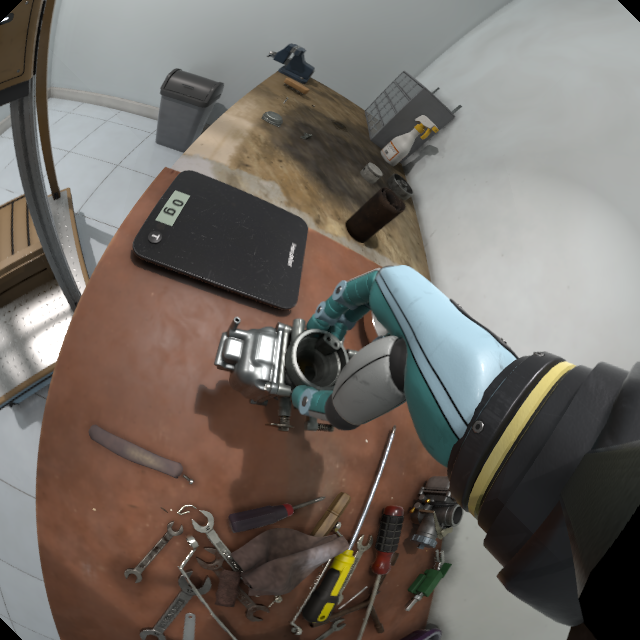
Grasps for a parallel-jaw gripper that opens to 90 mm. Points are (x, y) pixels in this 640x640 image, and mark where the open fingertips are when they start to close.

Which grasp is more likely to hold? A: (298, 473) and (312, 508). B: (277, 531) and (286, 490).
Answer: B

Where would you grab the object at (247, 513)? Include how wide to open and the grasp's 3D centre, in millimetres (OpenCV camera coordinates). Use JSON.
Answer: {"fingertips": [[273, 493], [280, 523]], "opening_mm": 40, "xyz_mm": [-47, 207, 235]}

